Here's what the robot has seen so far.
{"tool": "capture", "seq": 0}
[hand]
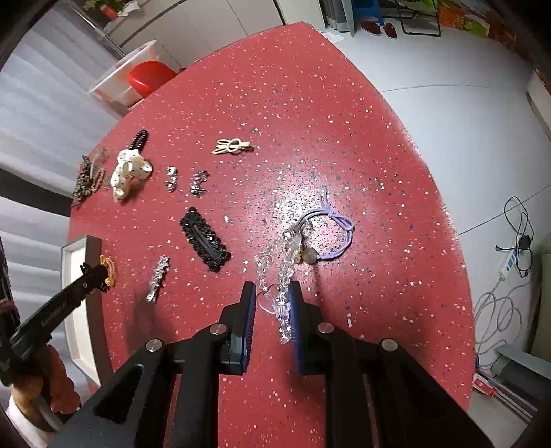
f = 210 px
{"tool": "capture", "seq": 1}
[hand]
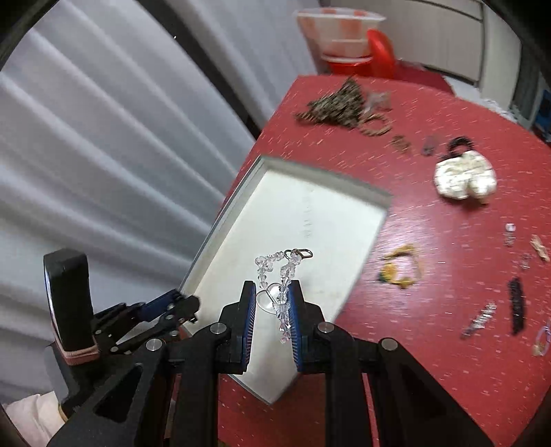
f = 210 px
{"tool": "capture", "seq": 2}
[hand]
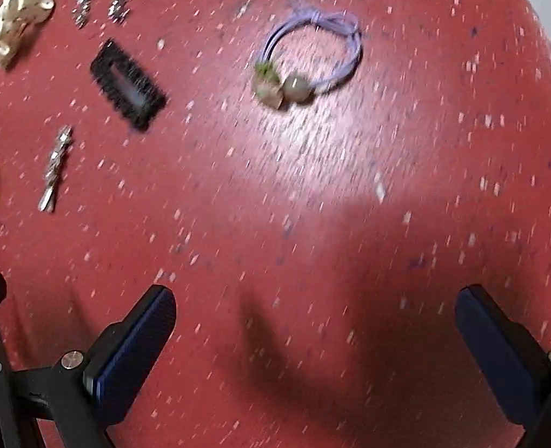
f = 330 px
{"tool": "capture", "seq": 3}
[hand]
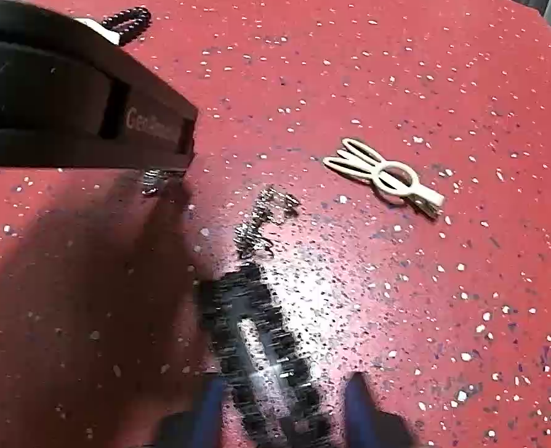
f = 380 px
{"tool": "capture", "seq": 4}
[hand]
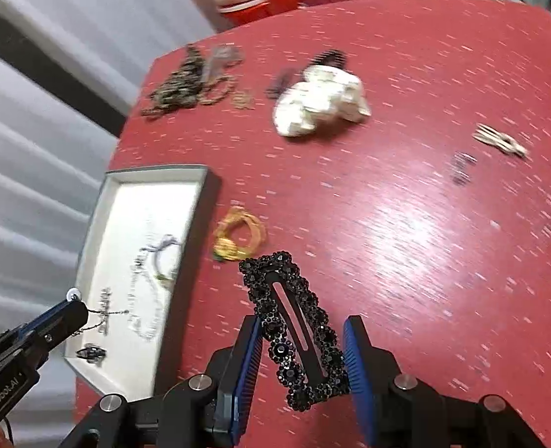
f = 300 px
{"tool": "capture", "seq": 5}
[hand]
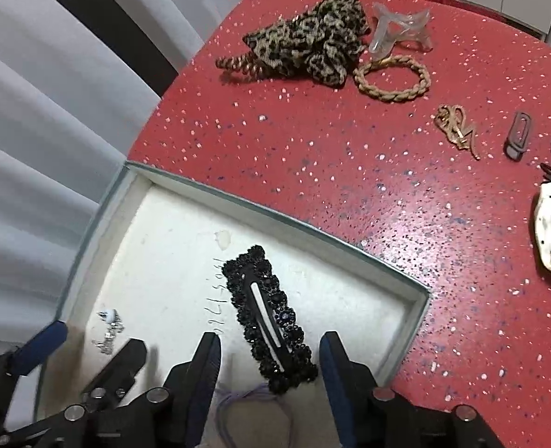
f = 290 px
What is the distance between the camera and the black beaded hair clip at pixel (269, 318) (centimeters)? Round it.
14 cm

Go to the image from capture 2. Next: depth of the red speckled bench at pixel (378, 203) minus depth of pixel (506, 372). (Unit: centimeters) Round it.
8 cm

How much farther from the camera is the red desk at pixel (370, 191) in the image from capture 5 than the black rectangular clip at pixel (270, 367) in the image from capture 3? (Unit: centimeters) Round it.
4 cm

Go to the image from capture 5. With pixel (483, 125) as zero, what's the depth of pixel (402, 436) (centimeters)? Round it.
-10 cm

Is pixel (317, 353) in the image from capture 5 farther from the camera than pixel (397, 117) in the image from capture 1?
no

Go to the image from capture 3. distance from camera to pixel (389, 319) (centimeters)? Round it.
13 cm

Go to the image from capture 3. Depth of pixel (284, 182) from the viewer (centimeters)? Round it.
17 cm

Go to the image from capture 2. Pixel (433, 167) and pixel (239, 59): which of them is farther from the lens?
pixel (239, 59)

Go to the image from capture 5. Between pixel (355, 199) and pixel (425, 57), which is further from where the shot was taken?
pixel (425, 57)

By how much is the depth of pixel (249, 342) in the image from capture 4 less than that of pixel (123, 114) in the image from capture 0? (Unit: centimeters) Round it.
77 cm

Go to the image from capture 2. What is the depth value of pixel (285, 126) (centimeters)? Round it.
16 cm

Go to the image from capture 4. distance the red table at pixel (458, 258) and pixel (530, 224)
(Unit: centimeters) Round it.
8 cm

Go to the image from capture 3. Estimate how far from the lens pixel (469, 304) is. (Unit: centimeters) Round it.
13 cm

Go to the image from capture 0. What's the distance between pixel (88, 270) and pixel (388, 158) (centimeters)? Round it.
33 cm

